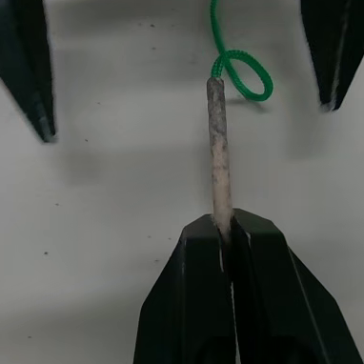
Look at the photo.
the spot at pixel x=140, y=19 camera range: 141 mm
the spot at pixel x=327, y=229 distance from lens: 116 mm
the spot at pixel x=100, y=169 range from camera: 120 mm
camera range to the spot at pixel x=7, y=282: 107 mm
